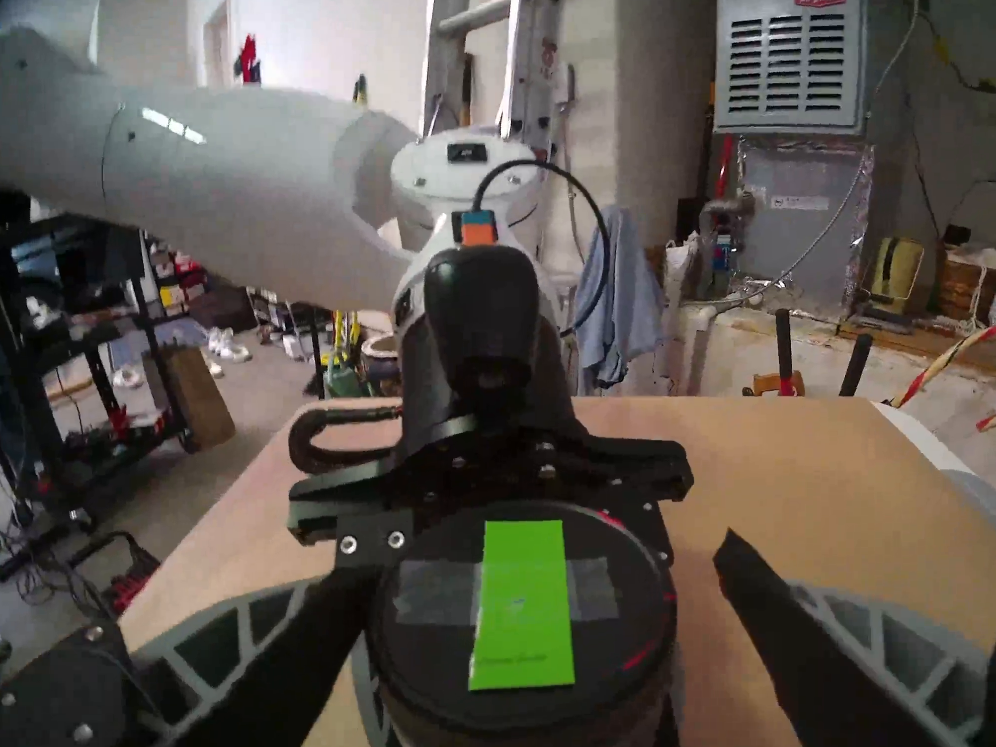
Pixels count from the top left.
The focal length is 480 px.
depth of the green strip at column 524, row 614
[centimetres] Depth: 9.7cm.
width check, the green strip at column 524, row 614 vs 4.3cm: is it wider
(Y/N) N
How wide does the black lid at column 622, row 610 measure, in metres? About 0.063m.
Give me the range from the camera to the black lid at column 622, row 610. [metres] The black lid at column 622, row 610 sits about 0.098m away.
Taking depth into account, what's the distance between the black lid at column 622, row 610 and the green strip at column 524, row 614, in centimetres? It comes to 2.0cm.
